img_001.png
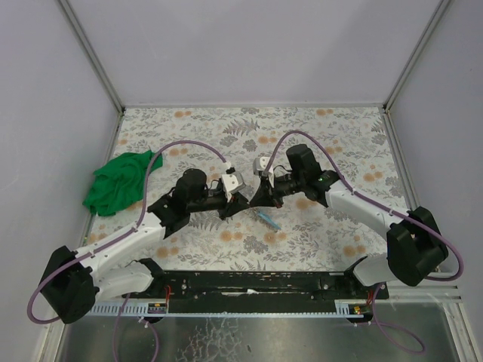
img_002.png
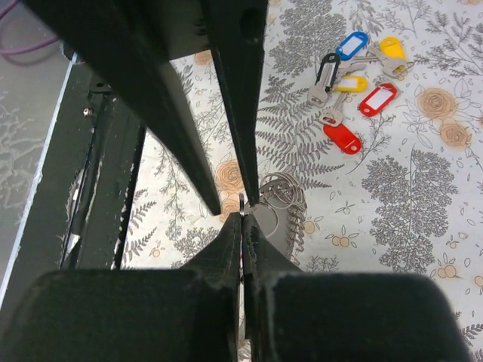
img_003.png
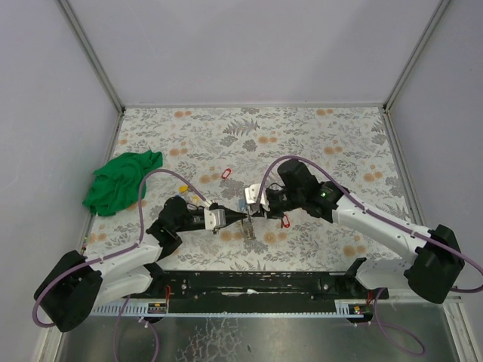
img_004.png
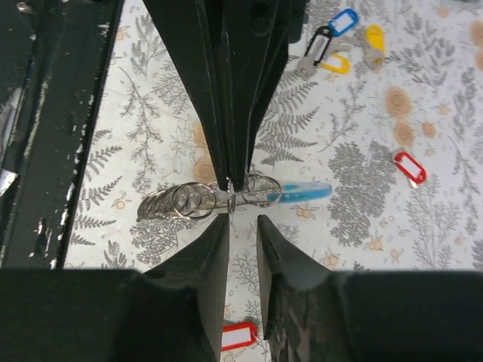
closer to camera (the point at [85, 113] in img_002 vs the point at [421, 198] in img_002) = The point at [421, 198] in img_002.
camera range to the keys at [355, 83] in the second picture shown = 0.341 m.
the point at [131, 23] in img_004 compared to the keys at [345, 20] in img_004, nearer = The point at [131, 23] in img_004.
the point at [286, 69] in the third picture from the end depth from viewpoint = 0.362 m.
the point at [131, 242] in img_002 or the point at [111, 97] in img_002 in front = The point at [131, 242] in img_002.
